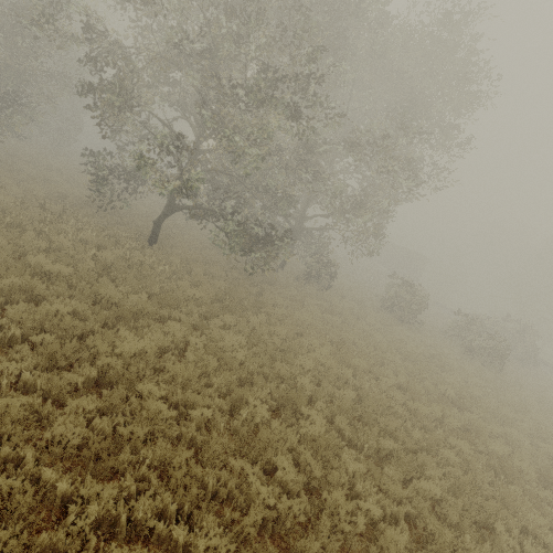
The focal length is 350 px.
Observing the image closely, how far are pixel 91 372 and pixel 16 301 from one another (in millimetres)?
3045

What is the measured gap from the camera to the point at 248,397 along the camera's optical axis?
784 centimetres

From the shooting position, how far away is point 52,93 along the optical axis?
74.0 feet

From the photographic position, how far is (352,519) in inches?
247

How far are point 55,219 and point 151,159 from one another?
4.34m

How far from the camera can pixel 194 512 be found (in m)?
5.17

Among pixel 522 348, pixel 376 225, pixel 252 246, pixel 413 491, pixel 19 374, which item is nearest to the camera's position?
pixel 19 374

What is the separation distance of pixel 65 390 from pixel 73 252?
6.76 metres

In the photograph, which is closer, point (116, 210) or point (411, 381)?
point (411, 381)

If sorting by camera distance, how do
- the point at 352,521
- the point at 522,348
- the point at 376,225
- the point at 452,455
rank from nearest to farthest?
the point at 352,521, the point at 452,455, the point at 376,225, the point at 522,348

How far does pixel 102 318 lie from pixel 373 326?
51.2ft

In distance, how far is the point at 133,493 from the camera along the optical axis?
5090mm

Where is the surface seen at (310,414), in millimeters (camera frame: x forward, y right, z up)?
(8342, 756, -3086)

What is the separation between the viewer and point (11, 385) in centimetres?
609

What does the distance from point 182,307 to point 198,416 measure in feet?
16.3

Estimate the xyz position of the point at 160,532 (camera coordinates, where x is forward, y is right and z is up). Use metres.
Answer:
(4.81, -1.51, -3.28)

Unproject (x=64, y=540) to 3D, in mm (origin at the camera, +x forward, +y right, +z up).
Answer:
(4060, -2343, -2883)

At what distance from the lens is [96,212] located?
18.2m

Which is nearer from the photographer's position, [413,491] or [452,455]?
[413,491]

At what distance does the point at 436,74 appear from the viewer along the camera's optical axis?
58.9 ft

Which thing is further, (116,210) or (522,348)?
(522,348)

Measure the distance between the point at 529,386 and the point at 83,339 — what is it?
24.5 meters
